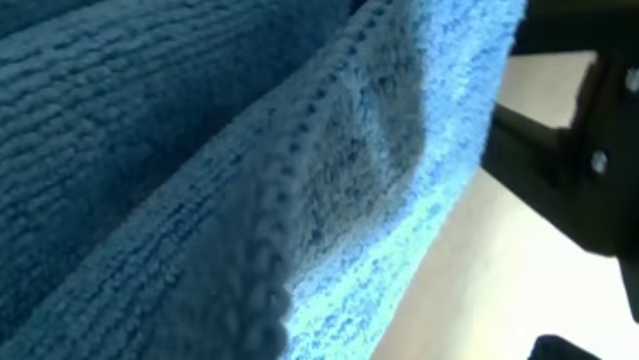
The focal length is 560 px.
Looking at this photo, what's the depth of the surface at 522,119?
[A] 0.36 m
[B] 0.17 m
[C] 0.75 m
B
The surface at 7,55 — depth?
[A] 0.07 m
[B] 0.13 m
A
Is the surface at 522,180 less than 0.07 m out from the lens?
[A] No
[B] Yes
A
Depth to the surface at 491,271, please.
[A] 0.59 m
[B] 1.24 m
A
